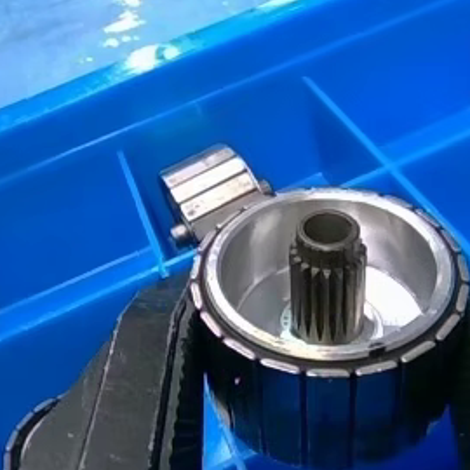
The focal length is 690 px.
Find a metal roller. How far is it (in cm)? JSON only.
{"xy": [326, 307], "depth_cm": 8.1}
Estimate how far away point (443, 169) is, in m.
0.152
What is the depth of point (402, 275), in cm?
9.1
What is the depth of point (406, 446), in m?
0.086
